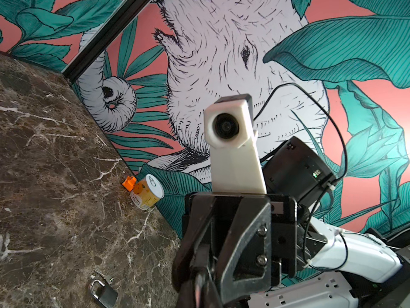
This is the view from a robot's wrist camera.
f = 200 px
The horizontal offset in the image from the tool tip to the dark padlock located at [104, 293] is 15 centimetres left.
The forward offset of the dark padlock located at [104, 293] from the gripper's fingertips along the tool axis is 16 centimetres.
